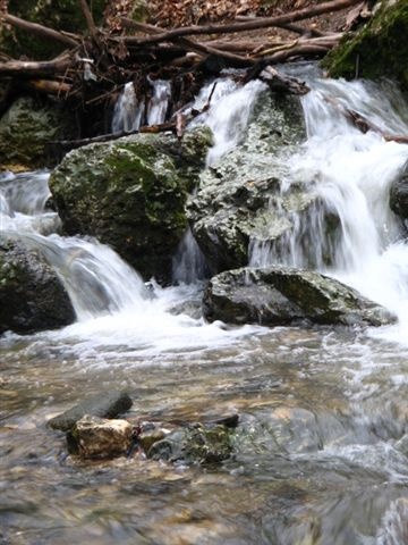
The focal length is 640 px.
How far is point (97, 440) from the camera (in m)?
2.867
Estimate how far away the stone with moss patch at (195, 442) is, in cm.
285.0
